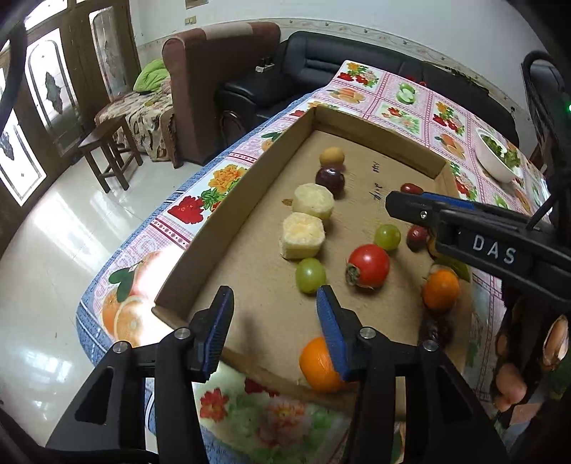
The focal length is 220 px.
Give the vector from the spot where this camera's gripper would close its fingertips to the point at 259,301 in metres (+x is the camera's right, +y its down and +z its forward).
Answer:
(-0.010, 0.013, 0.020)

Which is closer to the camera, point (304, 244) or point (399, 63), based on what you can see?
point (304, 244)

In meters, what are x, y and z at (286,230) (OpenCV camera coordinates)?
(0.008, -0.002, 0.154)

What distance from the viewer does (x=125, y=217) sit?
121.3 centimetres

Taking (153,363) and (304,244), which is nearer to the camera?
(153,363)

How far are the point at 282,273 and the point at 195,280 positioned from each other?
65 millimetres

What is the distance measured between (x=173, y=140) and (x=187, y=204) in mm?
1380

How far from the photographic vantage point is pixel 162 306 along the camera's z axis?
0.118 m

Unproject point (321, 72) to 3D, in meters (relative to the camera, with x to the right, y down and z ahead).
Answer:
(0.309, -1.077, 1.158)

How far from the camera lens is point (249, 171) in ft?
0.579

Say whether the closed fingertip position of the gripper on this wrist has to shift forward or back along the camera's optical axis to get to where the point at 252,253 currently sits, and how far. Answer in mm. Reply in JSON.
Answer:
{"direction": "forward", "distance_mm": 42}

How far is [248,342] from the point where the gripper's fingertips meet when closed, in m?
0.041

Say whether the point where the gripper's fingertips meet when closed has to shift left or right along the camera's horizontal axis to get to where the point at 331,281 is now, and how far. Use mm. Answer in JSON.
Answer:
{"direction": "right", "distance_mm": 43}

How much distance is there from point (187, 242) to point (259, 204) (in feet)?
0.242

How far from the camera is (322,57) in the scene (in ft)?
3.626

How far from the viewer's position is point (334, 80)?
411 millimetres

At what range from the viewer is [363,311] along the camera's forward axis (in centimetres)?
14.5

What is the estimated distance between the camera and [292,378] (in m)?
0.119

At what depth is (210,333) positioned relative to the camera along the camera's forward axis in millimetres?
79

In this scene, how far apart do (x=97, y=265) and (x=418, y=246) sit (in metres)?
1.480

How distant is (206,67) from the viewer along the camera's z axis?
3.031 ft

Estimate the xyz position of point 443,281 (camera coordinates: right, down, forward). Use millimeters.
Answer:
(129, 36, 129)

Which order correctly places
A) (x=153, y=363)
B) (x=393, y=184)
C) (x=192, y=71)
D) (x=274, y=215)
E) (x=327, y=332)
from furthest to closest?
(x=192, y=71), (x=393, y=184), (x=274, y=215), (x=327, y=332), (x=153, y=363)

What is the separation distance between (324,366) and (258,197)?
0.152m

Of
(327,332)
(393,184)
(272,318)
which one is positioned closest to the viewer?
(327,332)

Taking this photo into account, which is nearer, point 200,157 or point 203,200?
point 203,200

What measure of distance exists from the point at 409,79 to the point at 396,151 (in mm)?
1271
